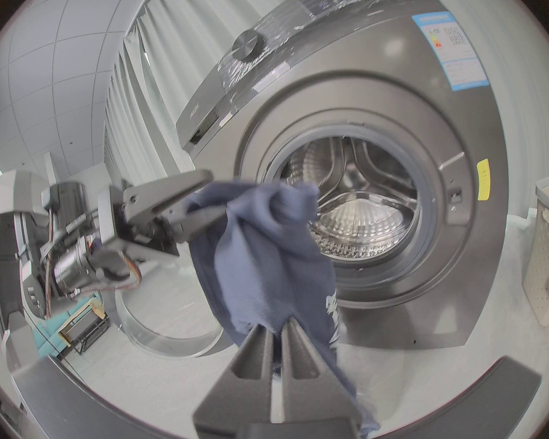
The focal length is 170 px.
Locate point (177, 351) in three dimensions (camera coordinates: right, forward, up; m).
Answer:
(-0.226, 0.282, -0.306)

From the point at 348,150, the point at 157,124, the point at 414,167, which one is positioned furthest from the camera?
the point at 157,124

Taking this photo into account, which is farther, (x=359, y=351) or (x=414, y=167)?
(x=359, y=351)

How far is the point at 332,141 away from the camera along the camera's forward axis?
474 mm

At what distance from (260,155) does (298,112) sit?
0.351ft

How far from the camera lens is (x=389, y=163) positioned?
0.422 m

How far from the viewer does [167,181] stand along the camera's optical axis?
108 mm

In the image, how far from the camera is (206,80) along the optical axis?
0.882 ft

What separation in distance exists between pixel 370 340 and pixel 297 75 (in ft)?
2.091

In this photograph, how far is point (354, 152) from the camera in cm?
44.8

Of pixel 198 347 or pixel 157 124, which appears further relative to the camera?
pixel 157 124

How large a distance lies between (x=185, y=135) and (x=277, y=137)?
0.250 meters

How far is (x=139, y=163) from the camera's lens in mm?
1386

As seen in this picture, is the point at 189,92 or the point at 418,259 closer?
the point at 418,259

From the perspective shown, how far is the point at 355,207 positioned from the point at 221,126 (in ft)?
1.546

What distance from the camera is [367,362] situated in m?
0.356

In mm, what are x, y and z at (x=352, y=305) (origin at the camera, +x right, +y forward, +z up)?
(188, 343, -205)

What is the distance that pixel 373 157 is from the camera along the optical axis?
433 millimetres

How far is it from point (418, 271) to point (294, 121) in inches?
13.29

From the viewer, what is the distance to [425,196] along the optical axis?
18.6 cm

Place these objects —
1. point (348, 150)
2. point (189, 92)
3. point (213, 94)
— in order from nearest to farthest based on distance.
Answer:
point (213, 94), point (348, 150), point (189, 92)

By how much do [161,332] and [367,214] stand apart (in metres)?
0.717

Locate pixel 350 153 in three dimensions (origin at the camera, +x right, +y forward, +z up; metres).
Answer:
(0.227, 0.457, 0.199)
